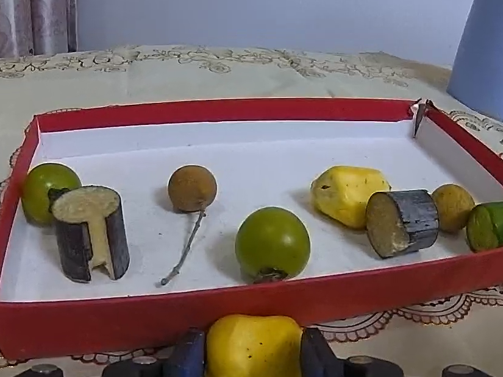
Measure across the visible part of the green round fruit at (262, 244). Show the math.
Real span ≈ 3.4 cm
Edge pixels: (235, 247), (310, 239)
Span in pixels = √((310 − 235)² + (247 − 239)²) = 75 px
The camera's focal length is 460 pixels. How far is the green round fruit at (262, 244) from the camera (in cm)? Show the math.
Distance from the camera = focal length × real span ÷ span in pixels = 460 × 3.4 ÷ 75 = 20.9 cm
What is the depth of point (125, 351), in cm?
17.5
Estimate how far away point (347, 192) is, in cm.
25.2
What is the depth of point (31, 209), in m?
0.225
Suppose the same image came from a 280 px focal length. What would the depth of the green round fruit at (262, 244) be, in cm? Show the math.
Distance from the camera = focal length × real span ÷ span in pixels = 280 × 3.4 ÷ 75 = 12.7 cm
